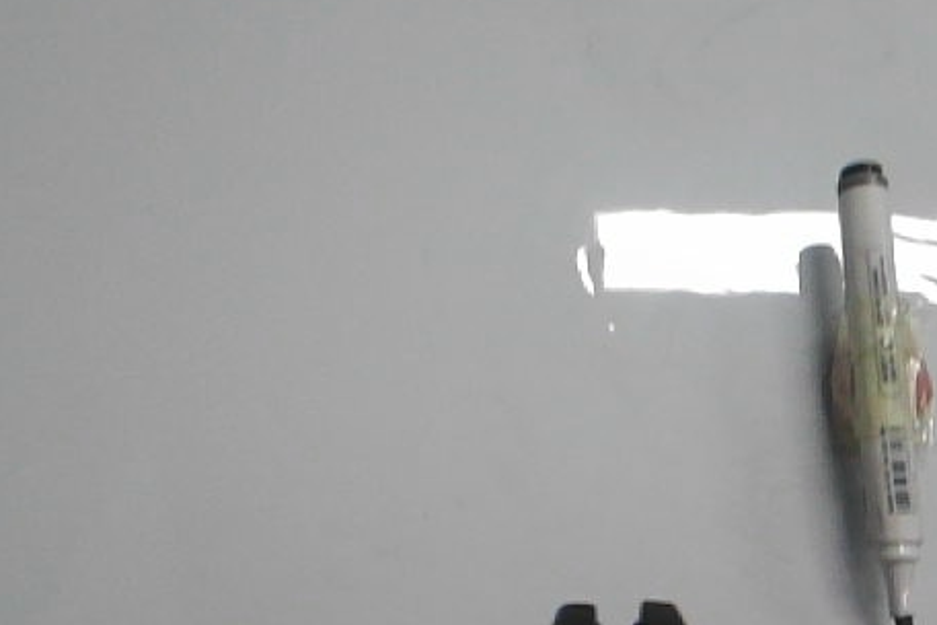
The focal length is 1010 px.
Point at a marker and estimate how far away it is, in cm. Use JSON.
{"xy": [884, 383], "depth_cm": 29.0}
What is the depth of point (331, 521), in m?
0.286
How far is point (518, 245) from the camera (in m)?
0.320
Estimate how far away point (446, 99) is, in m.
0.334
